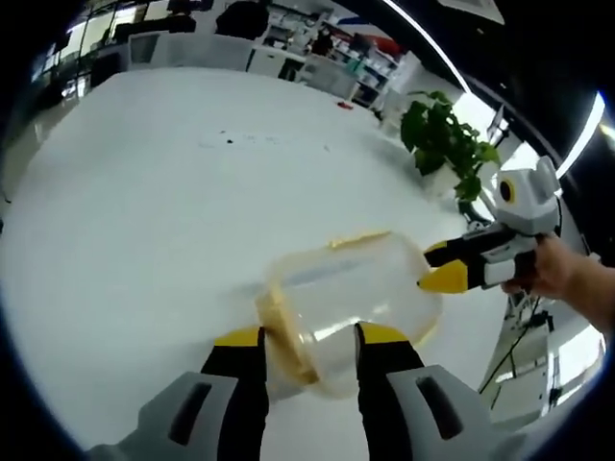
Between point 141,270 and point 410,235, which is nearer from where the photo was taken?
point 141,270

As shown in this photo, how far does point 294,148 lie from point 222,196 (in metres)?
0.19

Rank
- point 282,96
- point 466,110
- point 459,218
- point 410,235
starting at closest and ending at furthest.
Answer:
point 410,235 < point 282,96 < point 459,218 < point 466,110

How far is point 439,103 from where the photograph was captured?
0.40 m

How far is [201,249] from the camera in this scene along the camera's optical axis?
0.18 metres

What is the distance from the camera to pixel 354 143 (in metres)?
0.51

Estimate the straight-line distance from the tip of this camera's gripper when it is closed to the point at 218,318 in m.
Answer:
0.09

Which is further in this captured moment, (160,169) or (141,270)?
(160,169)

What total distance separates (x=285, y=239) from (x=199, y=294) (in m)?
0.11

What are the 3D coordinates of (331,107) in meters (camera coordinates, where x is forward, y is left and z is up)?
(0.669, -0.070, 0.471)

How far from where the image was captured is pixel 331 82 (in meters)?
1.86

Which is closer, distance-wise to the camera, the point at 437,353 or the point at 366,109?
the point at 437,353

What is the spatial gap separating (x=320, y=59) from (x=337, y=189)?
236.2 cm

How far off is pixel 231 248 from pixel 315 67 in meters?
2.47

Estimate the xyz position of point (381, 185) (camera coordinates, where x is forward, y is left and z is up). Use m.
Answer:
(0.422, -0.152, 0.100)

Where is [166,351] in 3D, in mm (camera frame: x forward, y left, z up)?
(112, 119, -98)

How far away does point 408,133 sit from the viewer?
1.677ft

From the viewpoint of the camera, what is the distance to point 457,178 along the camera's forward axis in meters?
0.46

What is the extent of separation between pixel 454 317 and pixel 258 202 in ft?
1.25

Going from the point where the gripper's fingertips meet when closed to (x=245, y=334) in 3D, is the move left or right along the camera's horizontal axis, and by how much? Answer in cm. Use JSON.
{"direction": "left", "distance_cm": 3.2}

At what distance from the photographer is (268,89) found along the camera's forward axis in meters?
0.54

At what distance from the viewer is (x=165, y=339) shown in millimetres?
118

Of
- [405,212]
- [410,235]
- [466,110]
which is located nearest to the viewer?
[410,235]

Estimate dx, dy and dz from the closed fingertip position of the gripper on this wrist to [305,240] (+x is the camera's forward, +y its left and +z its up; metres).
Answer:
(0.120, 0.006, 0.040)

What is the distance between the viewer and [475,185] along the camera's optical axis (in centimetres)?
45.8

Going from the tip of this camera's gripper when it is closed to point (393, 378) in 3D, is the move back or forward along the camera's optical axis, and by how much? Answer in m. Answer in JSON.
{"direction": "back", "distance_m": 0.068}

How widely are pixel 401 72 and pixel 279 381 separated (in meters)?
6.03
